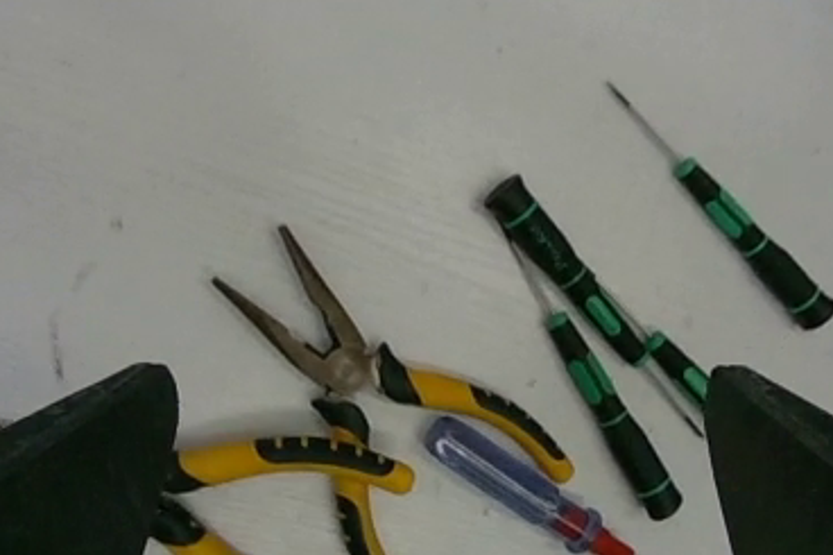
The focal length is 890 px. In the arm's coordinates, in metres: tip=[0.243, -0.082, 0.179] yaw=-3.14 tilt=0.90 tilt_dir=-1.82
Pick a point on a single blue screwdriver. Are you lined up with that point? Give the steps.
Single blue screwdriver: pixel (524, 490)
Going straight down, the gripper lands at: (306, 316)
Offset right in the picture: about 0.083 m
Offset up in the picture: about -0.069 m
Picture right, in the arm's axes = (cos(yaw), sin(yaw)) = (cos(-3.14), sin(-3.14)) = (-1.000, -0.002)
Picture up, in the arm's axes = (-sin(yaw), cos(yaw)) = (0.002, -1.000)
Move = offset right * picture right + offset up * picture up = 0.083 * (-1.000, -0.002) + (-0.069) * (0.002, -1.000) = (-0.083, 0.069) m
Goal = tip + move = (0.243, -0.082) + (-0.083, 0.069) = (0.160, -0.013) m
Length of the move = sqrt((-0.083)^2 + 0.069^2) = 0.108 m
Lined up (within 0.02 m)? 0.108 >= 0.02, so no
